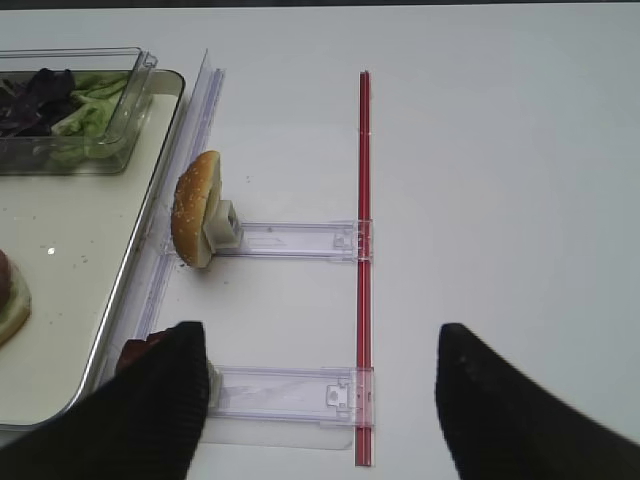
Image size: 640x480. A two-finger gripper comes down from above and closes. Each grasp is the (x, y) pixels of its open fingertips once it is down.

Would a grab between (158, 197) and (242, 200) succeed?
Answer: Yes

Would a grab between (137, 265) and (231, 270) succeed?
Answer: No

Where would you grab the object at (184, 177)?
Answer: [[144, 220], [253, 198]]

